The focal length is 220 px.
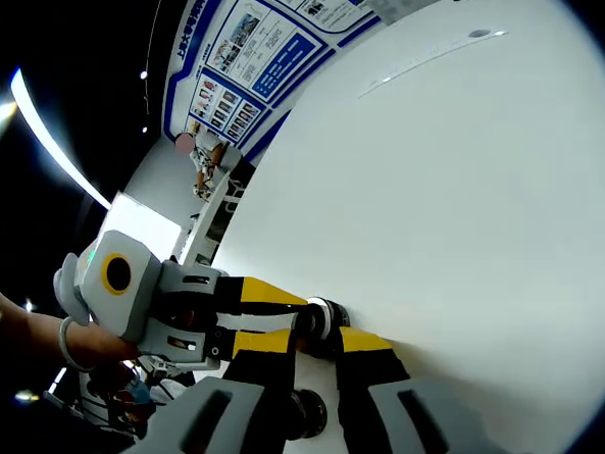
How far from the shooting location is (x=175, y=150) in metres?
3.720

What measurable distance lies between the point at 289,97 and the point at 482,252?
266.1cm

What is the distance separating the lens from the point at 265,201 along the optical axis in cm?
42.2

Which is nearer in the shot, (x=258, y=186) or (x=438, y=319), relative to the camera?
(x=438, y=319)

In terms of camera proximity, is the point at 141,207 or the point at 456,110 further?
the point at 141,207

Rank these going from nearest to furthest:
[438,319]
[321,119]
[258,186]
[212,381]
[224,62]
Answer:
[212,381] → [438,319] → [321,119] → [258,186] → [224,62]

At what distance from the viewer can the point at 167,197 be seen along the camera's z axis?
365.7 centimetres

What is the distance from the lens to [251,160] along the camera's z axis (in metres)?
3.635

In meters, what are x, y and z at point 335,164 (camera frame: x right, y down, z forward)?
(0.041, -0.079, 0.263)

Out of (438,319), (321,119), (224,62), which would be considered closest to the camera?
(438,319)

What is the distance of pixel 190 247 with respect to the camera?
1.708 meters

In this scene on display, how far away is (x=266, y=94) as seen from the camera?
225.3 cm

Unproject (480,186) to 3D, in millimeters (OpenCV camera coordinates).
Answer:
(109, -26, 98)

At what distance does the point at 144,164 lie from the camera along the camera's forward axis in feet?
11.168

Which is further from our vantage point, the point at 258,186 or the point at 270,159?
the point at 270,159

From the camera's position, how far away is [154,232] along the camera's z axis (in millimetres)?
3529

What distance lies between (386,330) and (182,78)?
135.66 inches

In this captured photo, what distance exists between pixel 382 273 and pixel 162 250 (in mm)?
4460

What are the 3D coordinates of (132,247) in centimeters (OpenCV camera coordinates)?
(-12.8, 1.5, 12.4)

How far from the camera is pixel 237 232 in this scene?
1.630ft

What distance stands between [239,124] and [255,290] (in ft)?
10.778

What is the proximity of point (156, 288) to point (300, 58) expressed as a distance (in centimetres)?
235.0

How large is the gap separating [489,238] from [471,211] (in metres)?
0.021
